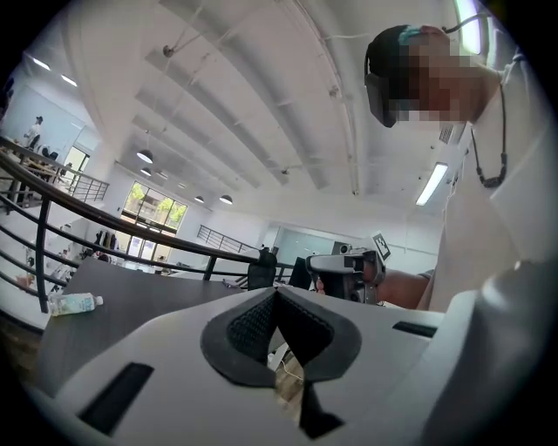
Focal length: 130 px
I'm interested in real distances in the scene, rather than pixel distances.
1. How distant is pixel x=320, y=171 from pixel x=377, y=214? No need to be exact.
2.0 m
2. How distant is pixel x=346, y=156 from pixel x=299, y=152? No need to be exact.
1.1 m
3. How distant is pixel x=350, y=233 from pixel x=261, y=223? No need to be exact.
3.3 m
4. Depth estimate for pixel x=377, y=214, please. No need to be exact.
3.1 m
